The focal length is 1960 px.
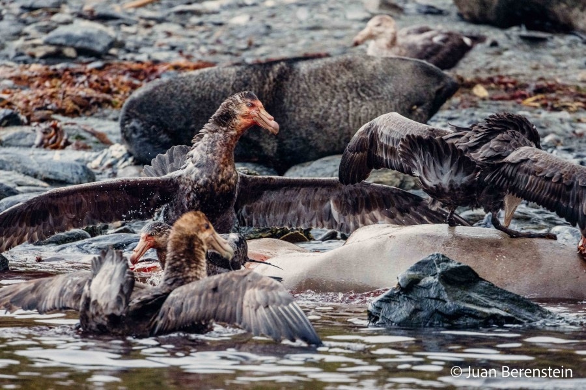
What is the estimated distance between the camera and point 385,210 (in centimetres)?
1759

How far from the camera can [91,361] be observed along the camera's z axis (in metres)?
9.03

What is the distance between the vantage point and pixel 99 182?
1579cm

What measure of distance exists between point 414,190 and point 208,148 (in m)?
6.22

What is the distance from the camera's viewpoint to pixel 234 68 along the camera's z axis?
24.3 meters

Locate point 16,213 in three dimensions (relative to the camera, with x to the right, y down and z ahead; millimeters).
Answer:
(-2242, 150, 15875)

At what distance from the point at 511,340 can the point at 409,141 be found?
3487 millimetres

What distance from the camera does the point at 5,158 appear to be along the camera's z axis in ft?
75.4

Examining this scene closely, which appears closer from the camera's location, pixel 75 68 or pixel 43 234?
pixel 43 234

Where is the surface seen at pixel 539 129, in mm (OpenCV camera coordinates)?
(3295, -875, 26172)

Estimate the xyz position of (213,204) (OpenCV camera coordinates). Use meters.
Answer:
(-0.64, 0.08, 15.76)

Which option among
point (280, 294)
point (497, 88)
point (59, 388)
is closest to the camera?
point (59, 388)

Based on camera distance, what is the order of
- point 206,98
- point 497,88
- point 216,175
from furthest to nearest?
1. point 497,88
2. point 206,98
3. point 216,175

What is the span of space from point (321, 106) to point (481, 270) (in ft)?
37.3

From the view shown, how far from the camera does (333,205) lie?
17734 millimetres

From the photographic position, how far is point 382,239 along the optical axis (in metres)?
13.9

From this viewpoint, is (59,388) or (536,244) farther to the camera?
(536,244)

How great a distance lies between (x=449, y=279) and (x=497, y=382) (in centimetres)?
299

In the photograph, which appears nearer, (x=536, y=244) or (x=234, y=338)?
(x=234, y=338)

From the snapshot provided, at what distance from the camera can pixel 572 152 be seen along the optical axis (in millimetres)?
24391

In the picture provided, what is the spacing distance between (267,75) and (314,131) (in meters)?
1.00

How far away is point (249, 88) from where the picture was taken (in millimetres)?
23797

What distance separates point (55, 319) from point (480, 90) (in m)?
19.8
